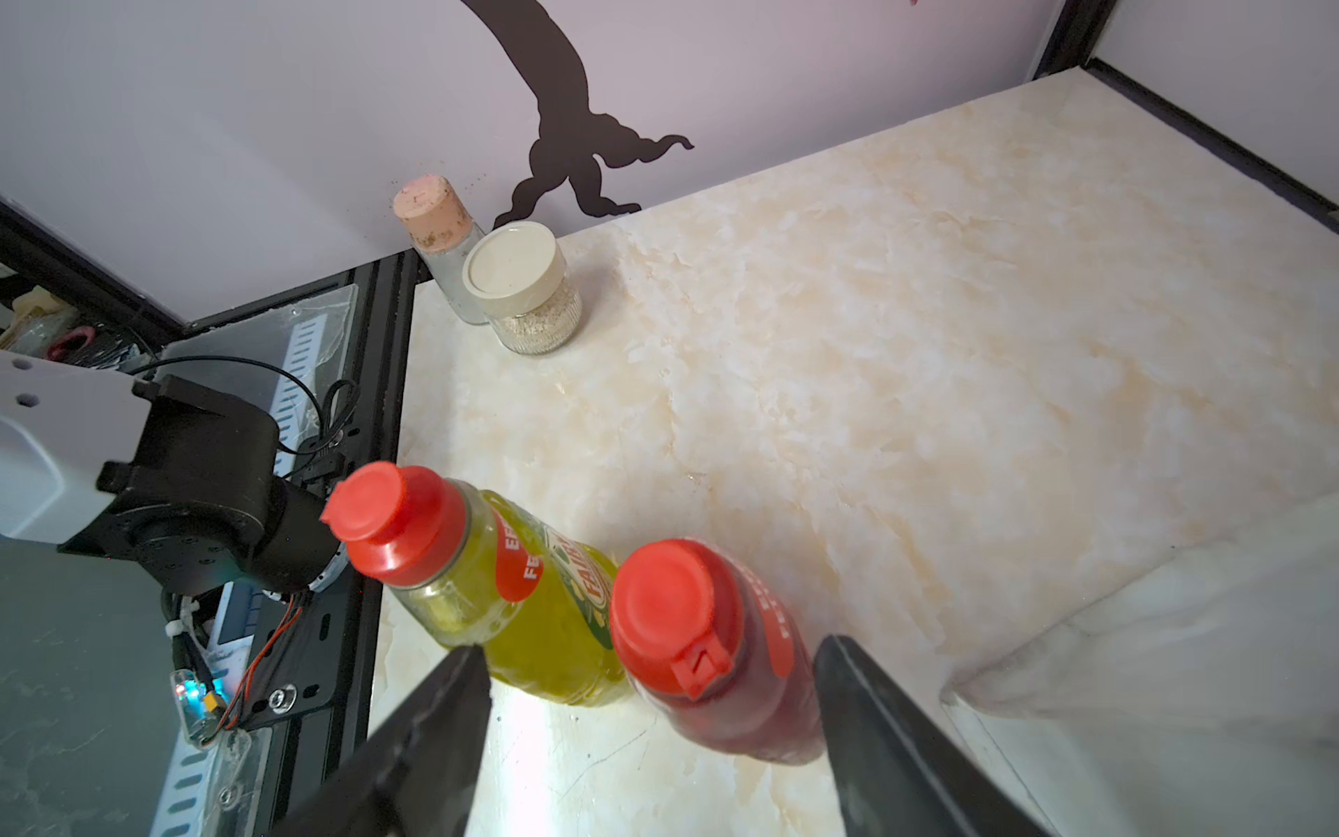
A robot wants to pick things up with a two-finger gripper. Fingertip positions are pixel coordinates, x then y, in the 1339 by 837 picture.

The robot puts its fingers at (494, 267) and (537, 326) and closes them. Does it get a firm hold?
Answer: No

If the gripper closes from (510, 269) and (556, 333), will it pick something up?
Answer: No

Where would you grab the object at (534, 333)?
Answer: [[476, 315], [573, 261]]

